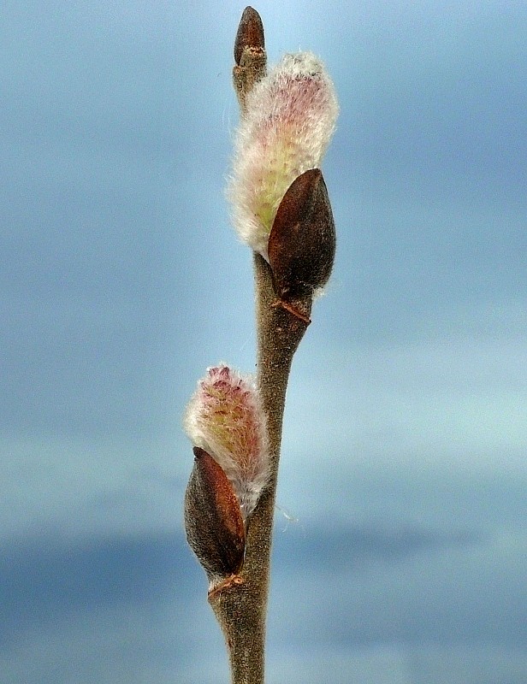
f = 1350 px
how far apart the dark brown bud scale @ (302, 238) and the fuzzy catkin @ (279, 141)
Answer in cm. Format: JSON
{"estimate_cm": 0.8}
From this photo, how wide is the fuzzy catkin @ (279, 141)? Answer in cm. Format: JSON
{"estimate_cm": 0.7}
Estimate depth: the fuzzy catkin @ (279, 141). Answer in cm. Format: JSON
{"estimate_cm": 10.3}
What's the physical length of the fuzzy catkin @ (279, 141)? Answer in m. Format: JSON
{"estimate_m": 0.015}
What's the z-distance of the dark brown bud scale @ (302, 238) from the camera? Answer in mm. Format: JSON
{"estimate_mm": 100}
